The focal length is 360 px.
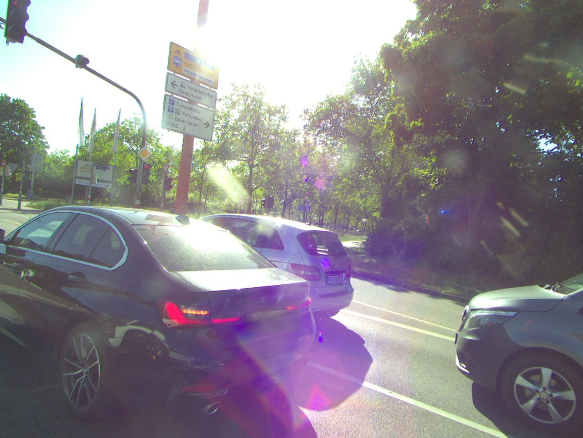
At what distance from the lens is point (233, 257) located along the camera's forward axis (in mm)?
3185

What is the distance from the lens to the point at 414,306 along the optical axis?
864 centimetres

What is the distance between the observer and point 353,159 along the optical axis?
29.6m

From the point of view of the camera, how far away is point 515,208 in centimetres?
1545

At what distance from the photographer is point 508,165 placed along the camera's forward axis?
10953mm

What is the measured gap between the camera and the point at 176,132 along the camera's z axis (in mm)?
13084

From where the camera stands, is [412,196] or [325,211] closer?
[412,196]

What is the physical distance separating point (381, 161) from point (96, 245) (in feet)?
103

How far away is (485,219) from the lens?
15.6 meters

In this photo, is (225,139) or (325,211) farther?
(225,139)

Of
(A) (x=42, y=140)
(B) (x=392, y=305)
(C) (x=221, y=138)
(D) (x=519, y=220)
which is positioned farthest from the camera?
(A) (x=42, y=140)

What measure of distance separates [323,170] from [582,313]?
2653 cm

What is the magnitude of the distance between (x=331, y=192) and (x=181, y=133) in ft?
62.1

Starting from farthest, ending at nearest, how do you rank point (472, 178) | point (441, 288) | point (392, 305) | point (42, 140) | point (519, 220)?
point (42, 140), point (519, 220), point (472, 178), point (441, 288), point (392, 305)

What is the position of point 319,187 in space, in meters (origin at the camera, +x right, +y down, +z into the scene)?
(2.47, -2.62, 31.40)

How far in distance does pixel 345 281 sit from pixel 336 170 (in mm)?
24892

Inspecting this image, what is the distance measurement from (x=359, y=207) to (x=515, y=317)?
7469cm

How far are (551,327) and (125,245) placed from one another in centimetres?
372

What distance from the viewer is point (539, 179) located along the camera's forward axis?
1362 centimetres

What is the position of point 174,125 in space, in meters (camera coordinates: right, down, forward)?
(-4.10, -3.16, 13.01)

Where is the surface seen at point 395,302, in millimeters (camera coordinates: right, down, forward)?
(2642, 2040, 8931)

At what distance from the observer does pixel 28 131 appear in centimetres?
5608

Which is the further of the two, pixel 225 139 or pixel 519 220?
pixel 225 139
